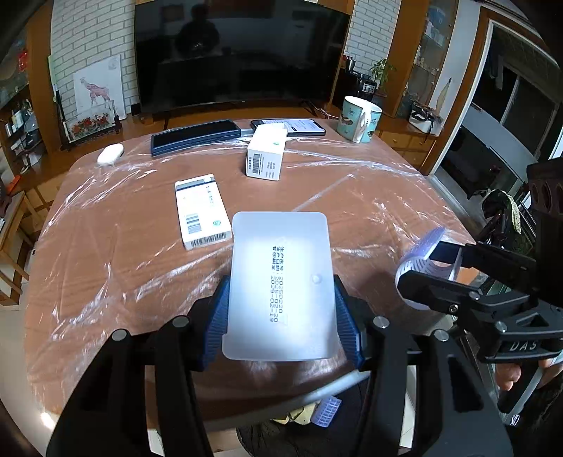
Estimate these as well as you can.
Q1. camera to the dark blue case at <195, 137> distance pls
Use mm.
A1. Approximately 308 mm.

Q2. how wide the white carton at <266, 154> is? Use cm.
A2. I'd say 4.6 cm.

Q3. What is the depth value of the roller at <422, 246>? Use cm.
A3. Close to 11.9 cm.

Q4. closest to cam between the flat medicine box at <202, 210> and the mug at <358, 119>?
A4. The flat medicine box is the nearer one.

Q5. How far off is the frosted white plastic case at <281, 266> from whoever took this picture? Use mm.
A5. Roughly 105 mm from the viewpoint.

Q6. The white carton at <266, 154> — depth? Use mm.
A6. Estimated at 257 mm.

